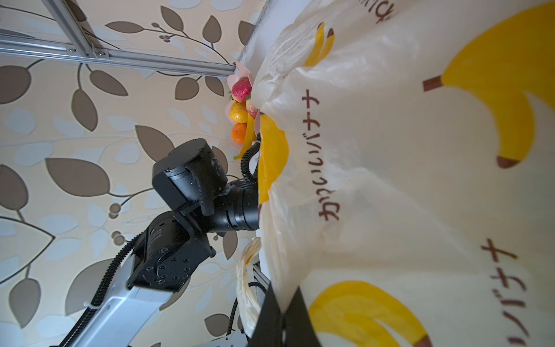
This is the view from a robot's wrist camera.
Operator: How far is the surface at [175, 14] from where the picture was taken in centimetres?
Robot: From where the picture was taken, the surface at [175, 14] is about 51.5 cm away.
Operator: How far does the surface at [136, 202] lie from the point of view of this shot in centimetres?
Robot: Measured from the camera, the surface at [136, 202] is 64.8 cm away.
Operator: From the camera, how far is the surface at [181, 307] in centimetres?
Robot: Measured from the camera, the surface at [181, 307] is 69.2 cm away.
